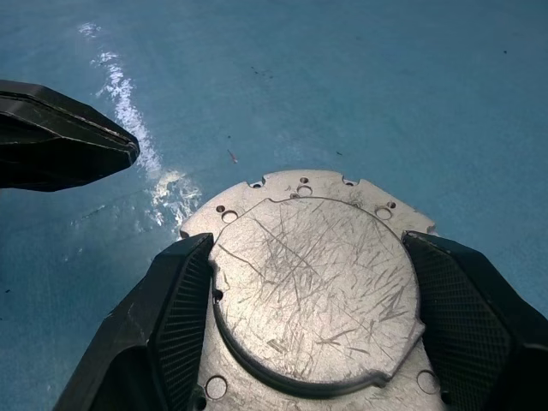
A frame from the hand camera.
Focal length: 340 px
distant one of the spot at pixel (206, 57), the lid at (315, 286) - the spot at pixel (206, 57)
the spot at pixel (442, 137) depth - 20.4 cm
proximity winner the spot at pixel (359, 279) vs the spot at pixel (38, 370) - the spot at pixel (359, 279)
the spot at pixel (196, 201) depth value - 17.0 cm
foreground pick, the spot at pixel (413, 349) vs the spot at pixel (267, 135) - the spot at pixel (413, 349)
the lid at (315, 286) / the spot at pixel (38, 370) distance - 10.5 cm
